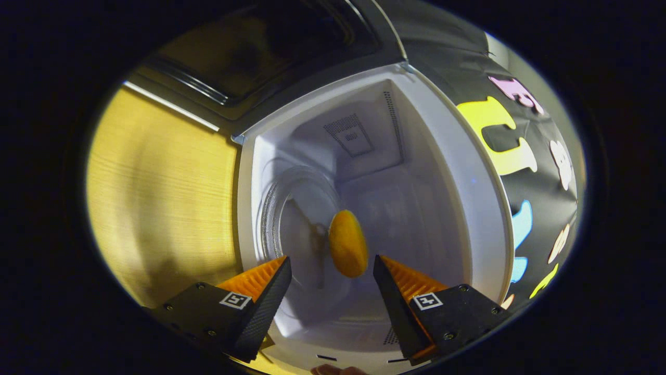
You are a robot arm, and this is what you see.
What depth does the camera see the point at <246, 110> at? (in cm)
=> 19.6 cm from the camera.
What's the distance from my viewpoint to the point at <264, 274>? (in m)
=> Somewhere near 0.107 m.
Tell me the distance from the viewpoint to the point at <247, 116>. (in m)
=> Estimated at 0.208 m.
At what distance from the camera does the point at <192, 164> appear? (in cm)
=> 16.6 cm, roughly.
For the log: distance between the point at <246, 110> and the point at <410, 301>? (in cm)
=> ~30.0 cm
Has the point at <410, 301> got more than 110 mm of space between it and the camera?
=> no
